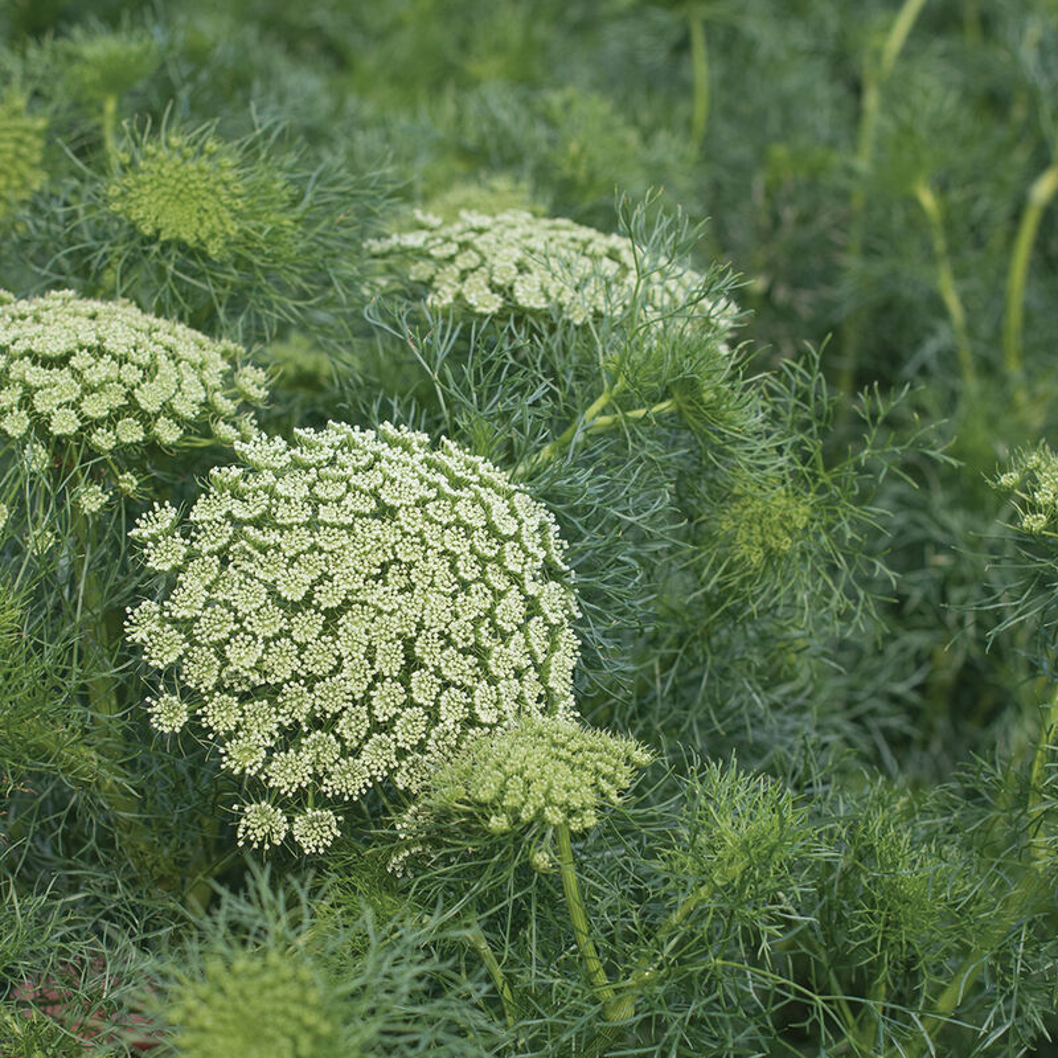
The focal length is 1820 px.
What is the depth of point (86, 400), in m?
0.477
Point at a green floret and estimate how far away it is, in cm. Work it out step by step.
Position in the image: (540, 775)
Edges: (431, 788), (651, 757)
Apparent size = √((651 - 431)² + (788 - 757)²) = 222 px
Actual size ≈ 5.4 cm
Depth = focal length × actual size / apparent size = 1820 × 5.4 / 222 = 44.3 cm
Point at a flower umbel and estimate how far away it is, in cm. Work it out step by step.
Position in the image: (353, 618)
Edges: (151, 665), (560, 558)
Apparent size = √((560 - 151)² + (665 - 558)²) = 423 px
Actual size ≈ 10.8 cm
Depth = focal length × actual size / apparent size = 1820 × 10.8 / 423 = 46.5 cm
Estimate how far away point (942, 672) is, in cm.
67.7
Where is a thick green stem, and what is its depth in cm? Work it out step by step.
Position in the image: (947, 283)
Edges: (923, 177), (974, 389)
Apparent size = √((974 - 923)² + (389 - 177)²) = 218 px
Actual size ≈ 8.8 cm
Depth = focal length × actual size / apparent size = 1820 × 8.8 / 218 = 73.5 cm
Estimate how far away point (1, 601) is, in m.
0.463
